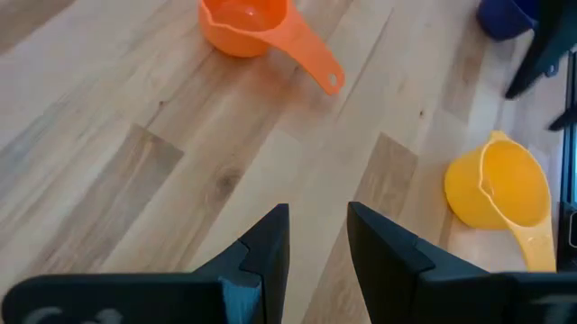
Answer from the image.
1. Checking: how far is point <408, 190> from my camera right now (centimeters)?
Roughly 28.6 centimeters from the viewpoint.
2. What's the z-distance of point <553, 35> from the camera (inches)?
About 7.6 inches.
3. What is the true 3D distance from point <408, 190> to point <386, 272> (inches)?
Best guess: 9.2 inches.
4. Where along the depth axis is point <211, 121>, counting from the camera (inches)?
About 9.3 inches.
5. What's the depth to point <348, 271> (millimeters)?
Depth: 237 millimeters.
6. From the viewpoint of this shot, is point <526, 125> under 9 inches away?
nope
